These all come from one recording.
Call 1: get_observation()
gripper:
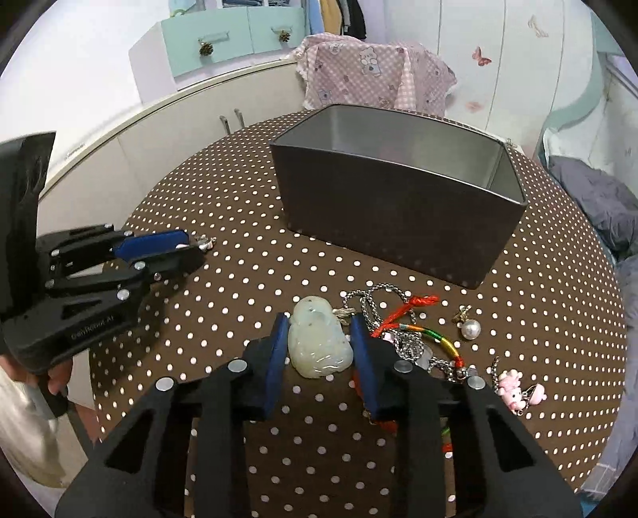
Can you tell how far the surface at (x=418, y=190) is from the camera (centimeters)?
Approximately 10.6 centimetres.
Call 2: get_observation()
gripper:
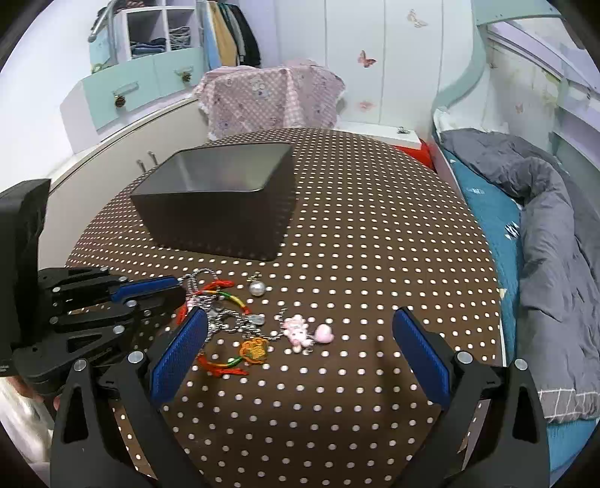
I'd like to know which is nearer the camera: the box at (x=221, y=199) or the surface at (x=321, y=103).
It's the box at (x=221, y=199).
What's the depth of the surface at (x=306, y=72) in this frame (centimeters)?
Approximately 92.8 centimetres.
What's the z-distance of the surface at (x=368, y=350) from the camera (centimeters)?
13.3 centimetres.
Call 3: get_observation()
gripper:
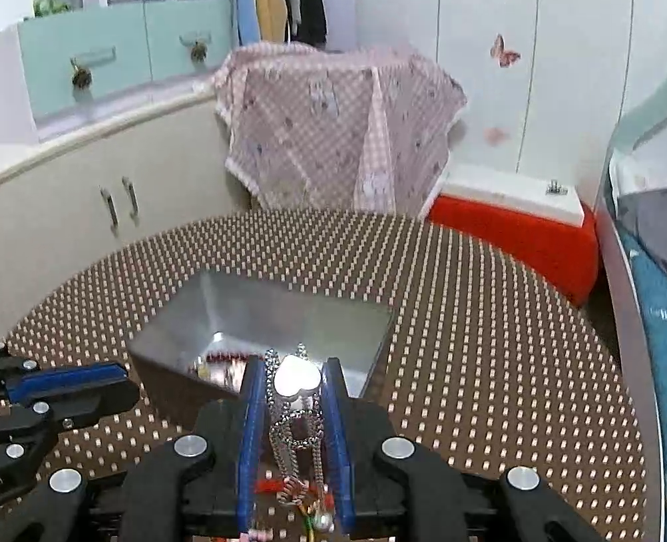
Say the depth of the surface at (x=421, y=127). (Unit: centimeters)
About 128.1 centimetres.
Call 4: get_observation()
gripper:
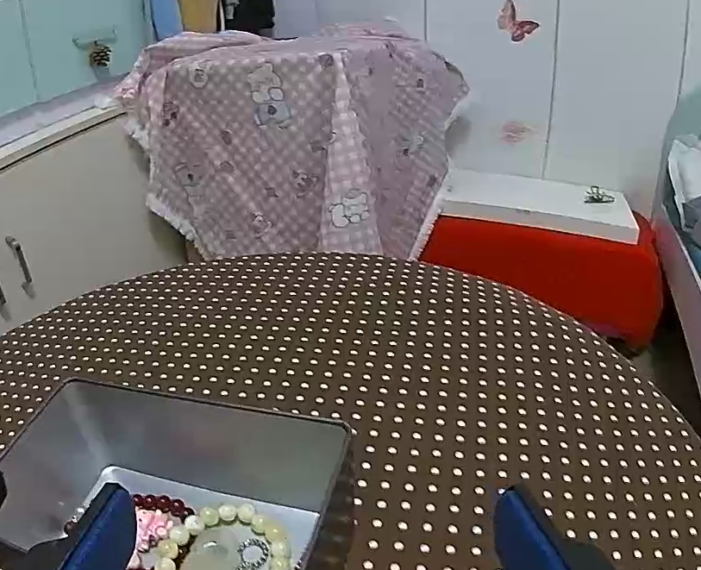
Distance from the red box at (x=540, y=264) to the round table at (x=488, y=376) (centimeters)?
About 111.2 centimetres apart.
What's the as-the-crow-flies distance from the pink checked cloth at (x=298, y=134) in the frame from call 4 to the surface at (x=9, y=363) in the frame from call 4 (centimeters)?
I'd say 75.0 centimetres.
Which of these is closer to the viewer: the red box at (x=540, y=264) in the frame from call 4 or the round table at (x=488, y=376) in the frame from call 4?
Going with the round table.
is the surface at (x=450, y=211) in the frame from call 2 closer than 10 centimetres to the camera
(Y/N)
N.
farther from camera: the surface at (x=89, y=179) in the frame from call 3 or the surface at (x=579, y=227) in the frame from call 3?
I think the surface at (x=579, y=227) in the frame from call 3.
